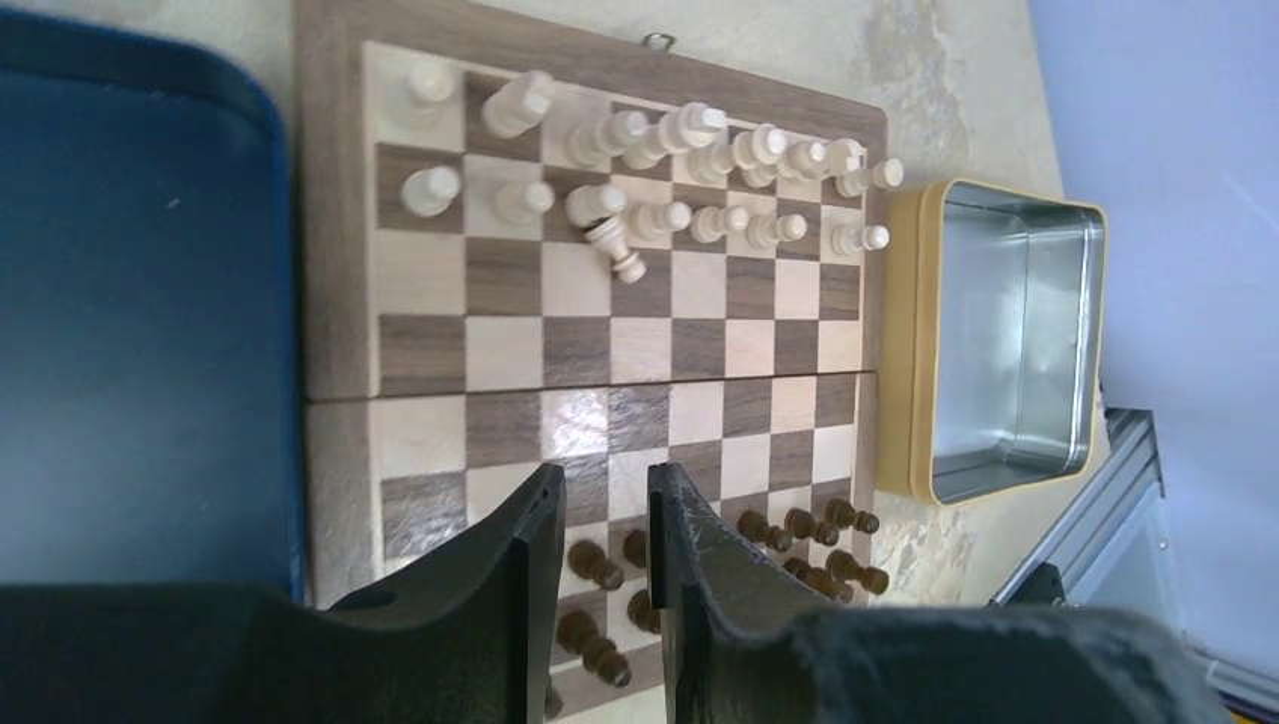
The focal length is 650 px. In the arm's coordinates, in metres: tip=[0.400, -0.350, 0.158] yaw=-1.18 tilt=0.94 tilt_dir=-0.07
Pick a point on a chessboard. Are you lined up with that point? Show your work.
Chessboard: at (499, 362)
Where the gripper would land, going straight down: (468, 427)
Error right in the picture ≈ 0.012 m
Error up in the picture ≈ 0.024 m
Picture right, in the arm's axes = (cos(yaw), sin(yaw)) = (cos(-1.18), sin(-1.18)) = (0.381, -0.925)
Picture up, in the arm's axes = (-sin(yaw), cos(yaw)) = (0.925, 0.381)
Move = error right · picture right + error up · picture up = 0.012 · (0.381, -0.925) + 0.024 · (0.925, 0.381) = (0.027, -0.002) m
Target = tip + move = (0.400, -0.350) + (0.027, -0.002) = (0.427, -0.352) m
Distance to move = √(0.027² + (-0.002)²) = 0.027 m
Lined up (within 0.02 m)? 0.027 ≥ 0.02, so no
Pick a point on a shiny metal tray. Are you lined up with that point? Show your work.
Shiny metal tray: at (997, 252)
Where the gripper would land, going straight down: (468, 427)
Error right in the picture ≈ 0.385 m
Error up in the picture ≈ 0.103 m
Picture right, in the arm's axes = (cos(yaw), sin(yaw)) = (cos(-1.18), sin(-1.18)) = (0.381, -0.925)
Picture up, in the arm's axes = (-sin(yaw), cos(yaw)) = (0.925, 0.381)
Move = error right · picture right + error up · picture up = 0.385 · (0.381, -0.925) + 0.103 · (0.925, 0.381) = (0.242, -0.317) m
Target = tip + move = (0.400, -0.350) + (0.242, -0.317) = (0.642, -0.667) m
Distance to move = √(0.242² + (-0.317)²) = 0.399 m
Lined up (within 0.02 m)? 0.399 ≥ 0.02, so no
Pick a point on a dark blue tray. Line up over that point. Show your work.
Dark blue tray: at (148, 325)
Where the gripper would land, going straight down: (468, 427)
Error right in the picture ≈ -0.099 m
Error up in the picture ≈ 0.036 m
Picture right, in the arm's axes = (cos(yaw), sin(yaw)) = (cos(-1.18), sin(-1.18)) = (0.381, -0.925)
Picture up, in the arm's axes = (-sin(yaw), cos(yaw)) = (0.925, 0.381)
Move = error right · picture right + error up · picture up = -0.099 · (0.381, -0.925) + 0.036 · (0.925, 0.381) = (-0.004, 0.105) m
Target = tip + move = (0.400, -0.350) + (-0.004, 0.105) = (0.396, -0.245) m
Distance to move = √((-0.004)² + 0.105²) = 0.105 m
Lined up to begin with (within 0.02 m)? 0.105 ≥ 0.02, so no
